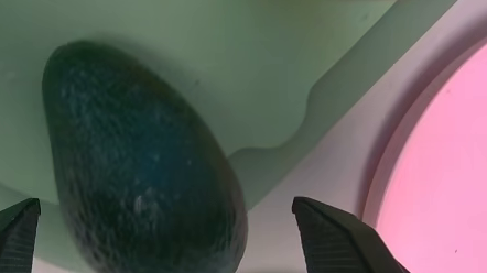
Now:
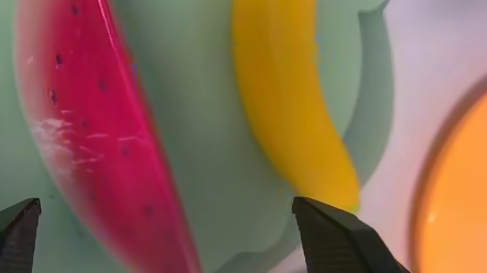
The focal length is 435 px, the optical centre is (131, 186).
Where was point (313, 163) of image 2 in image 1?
out of view
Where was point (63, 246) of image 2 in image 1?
[216, 12]
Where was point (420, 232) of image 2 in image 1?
out of view
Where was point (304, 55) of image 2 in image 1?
out of view
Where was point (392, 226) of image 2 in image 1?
out of view
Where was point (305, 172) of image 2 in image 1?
out of view
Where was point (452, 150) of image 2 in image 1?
out of view
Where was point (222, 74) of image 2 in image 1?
out of view
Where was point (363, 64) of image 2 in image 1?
out of view
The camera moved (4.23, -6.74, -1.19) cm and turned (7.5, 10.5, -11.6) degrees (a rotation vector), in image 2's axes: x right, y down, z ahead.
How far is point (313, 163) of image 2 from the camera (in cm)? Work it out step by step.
Same point in image 1: out of view, so can't triangulate
Depth by eye: about 20.1 cm
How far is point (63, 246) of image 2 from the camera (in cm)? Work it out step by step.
Same point in image 1: (216, 12)
Lens distortion: small
Corrected for the turn = (216, 12) rotated by (-7.5, -10.5, 11.6) degrees = (159, 89)
Disparity in y = 89 - 246 = -157 px
Pixels from centre = 89 - 186 = -97 px
Depth = (focal length * move down - pixels from centre * move ahead) / disparity = (435 * (-6.74) - (-97) * (-1.19)) / (-157) = (-2931.9 - 115.43) / (-157) = -3047.33 / (-157) = 19.4 cm
